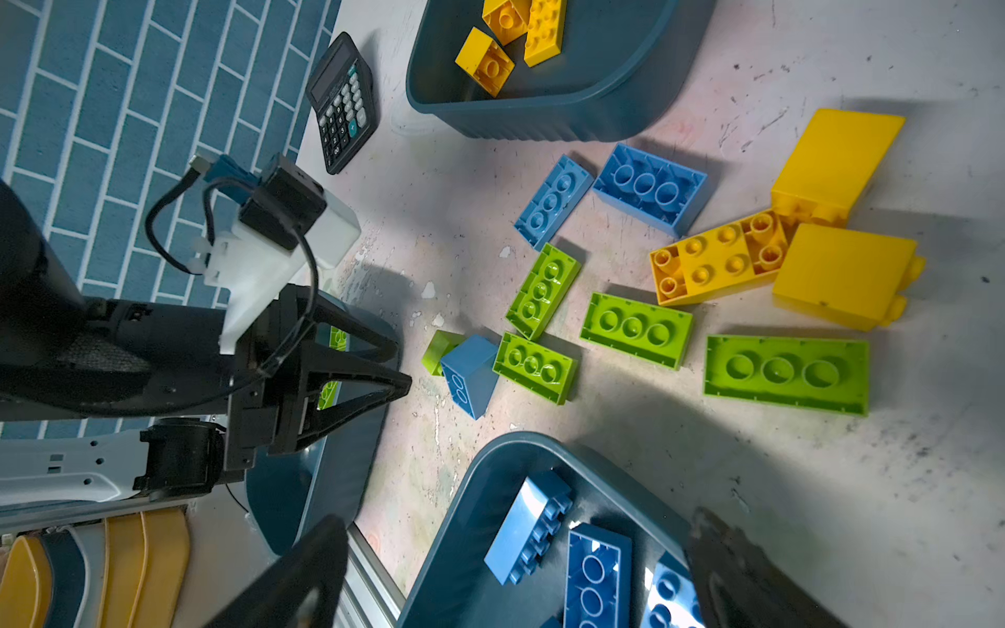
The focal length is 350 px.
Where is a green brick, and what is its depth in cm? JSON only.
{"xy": [528, 365], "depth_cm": 26.2}
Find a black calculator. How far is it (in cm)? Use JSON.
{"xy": [340, 86], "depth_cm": 51.6}
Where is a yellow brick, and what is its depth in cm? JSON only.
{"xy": [846, 271], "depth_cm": 14.9}
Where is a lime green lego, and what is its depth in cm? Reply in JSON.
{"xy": [811, 373], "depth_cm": 16.7}
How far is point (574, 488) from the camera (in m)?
0.23
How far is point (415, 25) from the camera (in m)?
0.46
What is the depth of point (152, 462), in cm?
37.9
